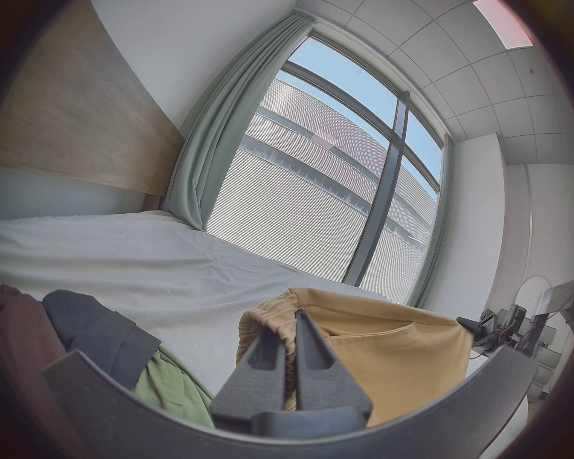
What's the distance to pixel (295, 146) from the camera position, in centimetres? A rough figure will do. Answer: 112
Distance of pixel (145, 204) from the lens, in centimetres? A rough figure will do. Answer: 66
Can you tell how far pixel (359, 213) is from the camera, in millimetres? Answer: 1367
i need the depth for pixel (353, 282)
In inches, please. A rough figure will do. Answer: 50
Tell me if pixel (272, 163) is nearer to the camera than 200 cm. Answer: yep
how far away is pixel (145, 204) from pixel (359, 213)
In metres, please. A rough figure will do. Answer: 1.61
